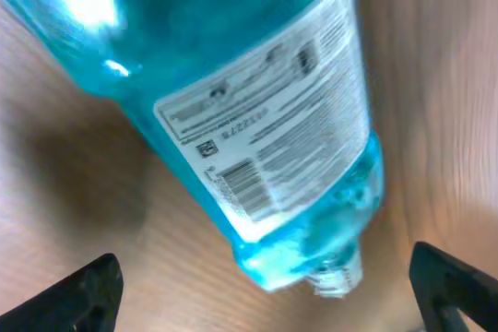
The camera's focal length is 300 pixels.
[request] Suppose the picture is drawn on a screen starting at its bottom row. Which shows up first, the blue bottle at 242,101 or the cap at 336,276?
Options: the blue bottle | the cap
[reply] the cap
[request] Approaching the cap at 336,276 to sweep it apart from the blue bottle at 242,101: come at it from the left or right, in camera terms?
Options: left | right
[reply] left
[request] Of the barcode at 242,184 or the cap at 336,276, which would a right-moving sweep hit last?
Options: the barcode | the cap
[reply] the cap
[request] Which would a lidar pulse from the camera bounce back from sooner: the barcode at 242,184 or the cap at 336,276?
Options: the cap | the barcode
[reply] the barcode
